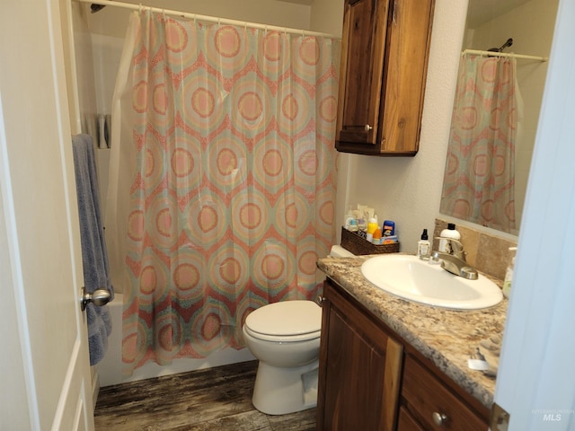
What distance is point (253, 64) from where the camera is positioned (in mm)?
2008

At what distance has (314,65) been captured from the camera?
2.10 m

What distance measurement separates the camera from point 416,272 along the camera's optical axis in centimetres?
137

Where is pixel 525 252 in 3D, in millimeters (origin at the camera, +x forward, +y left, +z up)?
(449, -291, -46)

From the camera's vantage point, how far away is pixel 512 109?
47.9 inches

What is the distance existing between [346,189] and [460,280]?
114cm

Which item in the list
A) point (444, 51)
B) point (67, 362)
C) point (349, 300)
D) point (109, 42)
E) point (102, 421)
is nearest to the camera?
point (67, 362)

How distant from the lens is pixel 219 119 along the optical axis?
2012 millimetres

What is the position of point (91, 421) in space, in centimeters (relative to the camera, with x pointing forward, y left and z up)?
(103, 55, -58)

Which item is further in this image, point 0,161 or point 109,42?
point 109,42

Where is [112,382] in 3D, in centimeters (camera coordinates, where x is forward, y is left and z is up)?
(207, 98, -94)

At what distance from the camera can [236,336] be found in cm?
229

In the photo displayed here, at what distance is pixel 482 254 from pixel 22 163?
1.35 m

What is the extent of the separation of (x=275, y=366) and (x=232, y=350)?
55 cm

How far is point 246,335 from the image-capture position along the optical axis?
1.81 meters

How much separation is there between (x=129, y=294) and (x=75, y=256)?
3.92ft

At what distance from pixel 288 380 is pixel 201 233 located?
0.92 metres

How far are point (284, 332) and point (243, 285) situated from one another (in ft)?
1.82

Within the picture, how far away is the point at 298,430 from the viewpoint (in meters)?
1.79

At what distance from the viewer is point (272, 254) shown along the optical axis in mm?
2240

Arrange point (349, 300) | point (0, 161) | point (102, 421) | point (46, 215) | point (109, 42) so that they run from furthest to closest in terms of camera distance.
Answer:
1. point (109, 42)
2. point (102, 421)
3. point (349, 300)
4. point (46, 215)
5. point (0, 161)

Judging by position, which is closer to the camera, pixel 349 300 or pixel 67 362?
pixel 67 362

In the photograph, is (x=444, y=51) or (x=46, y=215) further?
(x=444, y=51)
